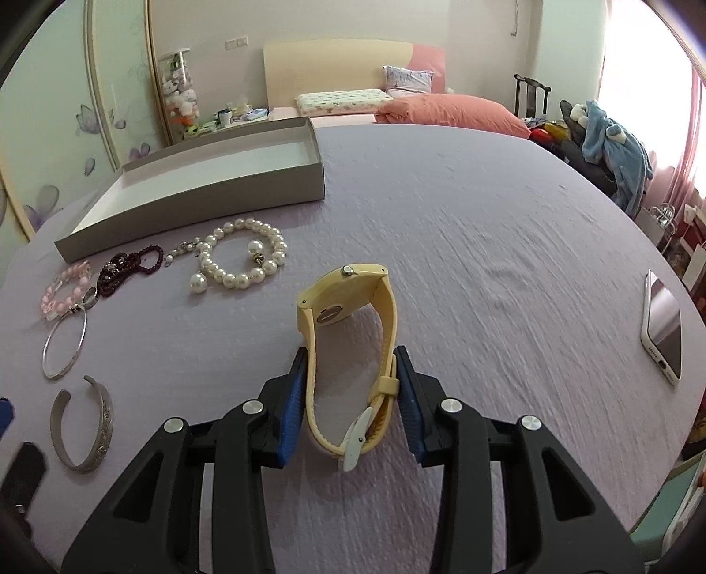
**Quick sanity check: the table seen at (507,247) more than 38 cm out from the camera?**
No.

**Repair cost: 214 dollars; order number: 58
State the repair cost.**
214 dollars.

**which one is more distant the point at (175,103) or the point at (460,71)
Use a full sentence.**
Of the point at (175,103) and the point at (460,71), the one with the larger depth is the point at (460,71).

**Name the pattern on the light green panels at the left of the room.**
Purple flowers or butterflies.

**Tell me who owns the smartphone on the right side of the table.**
Can't tell from the photo.

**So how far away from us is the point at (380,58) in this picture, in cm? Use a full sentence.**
Relative to the camera, the point at (380,58) sits at a depth of 159.5 cm.

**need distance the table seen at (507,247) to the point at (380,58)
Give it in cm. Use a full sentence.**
A string stretched from the table seen at (507,247) to the point at (380,58) would measure 227.1 cm.

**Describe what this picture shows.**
A black gripper holds a yellow watch over a cloth-covered table with bracelets, a shallow box and a phone, with a bed in the background.

